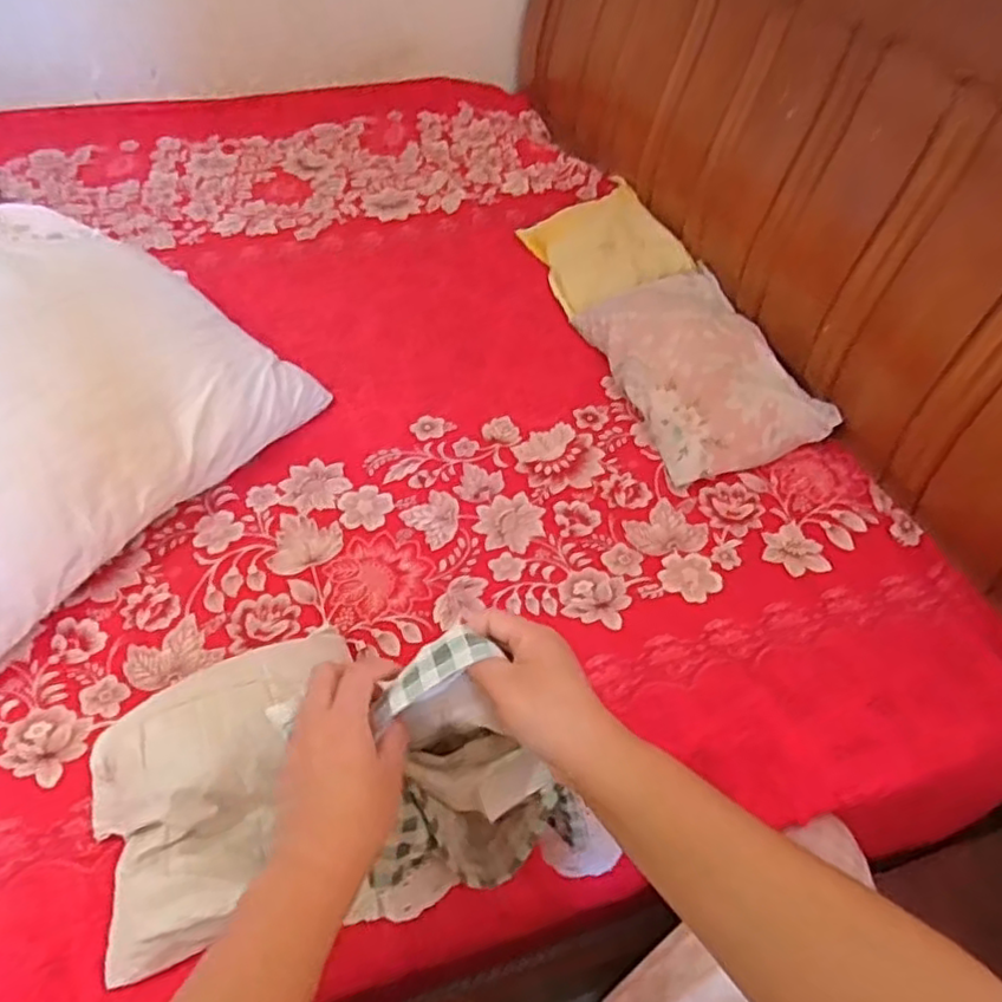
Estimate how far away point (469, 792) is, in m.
0.472
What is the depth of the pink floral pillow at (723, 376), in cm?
109.7
